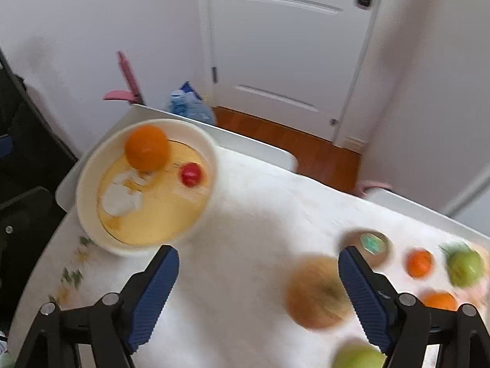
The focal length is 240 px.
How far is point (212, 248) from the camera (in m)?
0.259
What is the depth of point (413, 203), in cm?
25.7
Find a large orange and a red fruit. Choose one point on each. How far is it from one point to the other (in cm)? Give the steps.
Large orange: pixel (147, 149), depth ≈ 27.2 cm
Red fruit: pixel (191, 174), depth ≈ 27.7 cm
Offset across the image ≈ 6.4 cm
Depth offset = 27.7 - 27.2 = 0.5 cm
Total distance = sqrt(offset across the image^2 + depth offset^2) = sqrt(6.4^2 + 0.5^2) = 6.4 cm
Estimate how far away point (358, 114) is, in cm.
112.3
